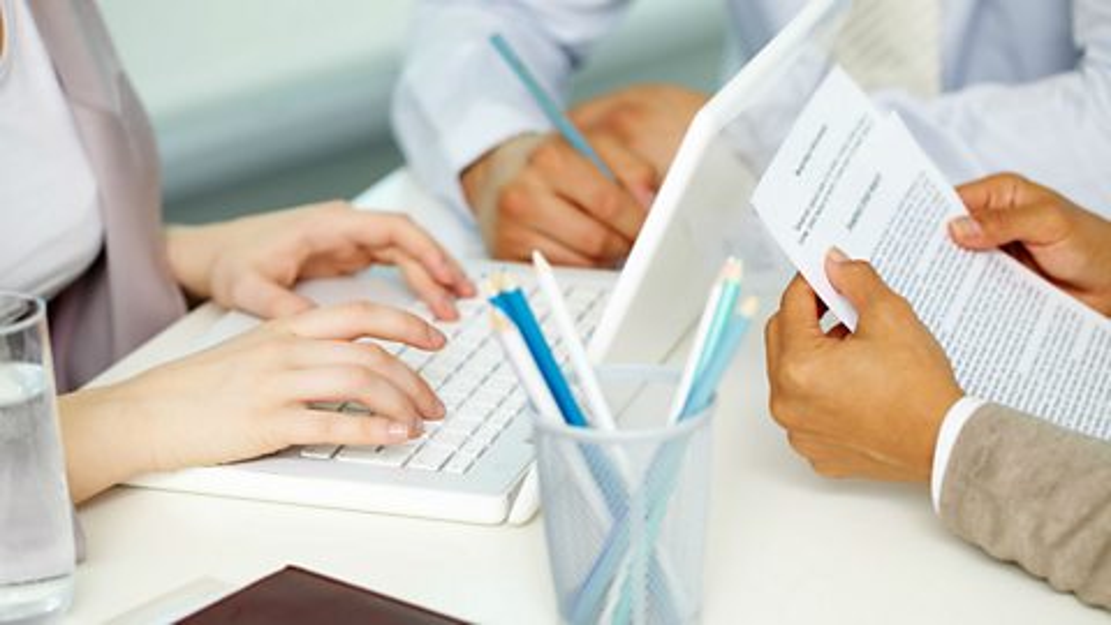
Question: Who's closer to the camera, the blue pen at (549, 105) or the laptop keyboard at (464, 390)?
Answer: laptop keyboard

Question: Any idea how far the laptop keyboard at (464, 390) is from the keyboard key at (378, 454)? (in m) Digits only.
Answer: 0.09

